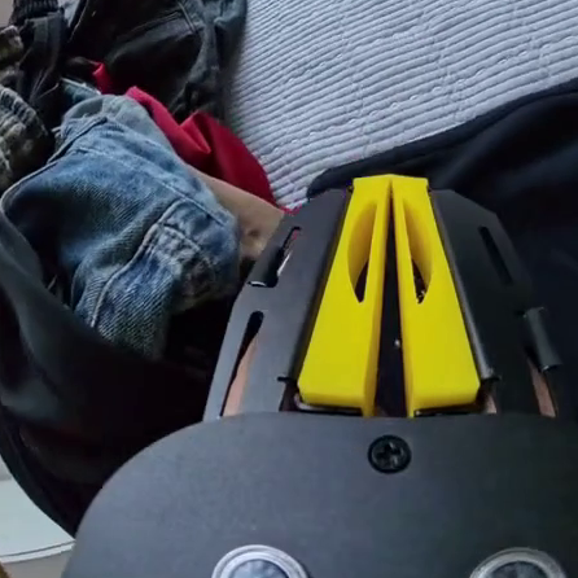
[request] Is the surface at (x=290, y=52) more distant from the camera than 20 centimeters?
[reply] Yes
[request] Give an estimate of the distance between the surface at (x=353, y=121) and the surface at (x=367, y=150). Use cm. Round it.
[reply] 3
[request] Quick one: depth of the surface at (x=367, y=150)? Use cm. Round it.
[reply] 27
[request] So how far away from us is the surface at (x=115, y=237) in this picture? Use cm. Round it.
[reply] 17
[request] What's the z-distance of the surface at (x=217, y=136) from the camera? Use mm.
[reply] 295
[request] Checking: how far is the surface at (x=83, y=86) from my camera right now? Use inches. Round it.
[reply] 13
